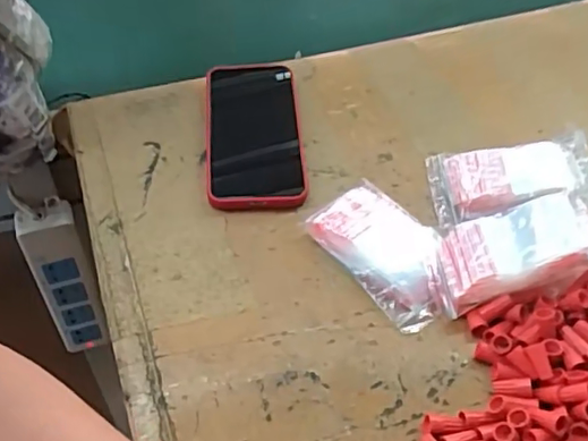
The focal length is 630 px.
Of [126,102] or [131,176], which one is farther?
[126,102]

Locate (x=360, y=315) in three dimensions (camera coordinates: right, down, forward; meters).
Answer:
(0.046, 0.067, 0.442)

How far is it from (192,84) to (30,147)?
15.9 centimetres

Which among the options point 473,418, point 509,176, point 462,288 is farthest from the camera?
point 509,176

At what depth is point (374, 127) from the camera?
1.887 feet

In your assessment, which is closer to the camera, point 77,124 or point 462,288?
point 462,288

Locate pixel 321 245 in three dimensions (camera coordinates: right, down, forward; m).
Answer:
(0.020, 0.020, 0.481)

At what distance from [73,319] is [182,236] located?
11.79 inches

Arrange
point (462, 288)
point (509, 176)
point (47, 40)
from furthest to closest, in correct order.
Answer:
point (47, 40)
point (509, 176)
point (462, 288)

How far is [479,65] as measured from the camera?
0.614 metres

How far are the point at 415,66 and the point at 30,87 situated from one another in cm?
35.2

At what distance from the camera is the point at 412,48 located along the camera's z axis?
0.645 meters

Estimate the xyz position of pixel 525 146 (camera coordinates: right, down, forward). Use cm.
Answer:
(18.4, -5.8, 52.7)

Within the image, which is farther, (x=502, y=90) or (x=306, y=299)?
(x=502, y=90)

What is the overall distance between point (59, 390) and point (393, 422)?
0.203 m

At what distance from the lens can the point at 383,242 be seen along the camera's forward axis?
0.469 metres

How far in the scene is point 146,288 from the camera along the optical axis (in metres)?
0.451

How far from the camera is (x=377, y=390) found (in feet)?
1.325

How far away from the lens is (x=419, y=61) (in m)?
0.629

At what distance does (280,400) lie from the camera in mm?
394

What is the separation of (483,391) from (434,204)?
0.543ft

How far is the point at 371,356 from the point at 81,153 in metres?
0.301

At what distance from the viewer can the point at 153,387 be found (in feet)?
1.295
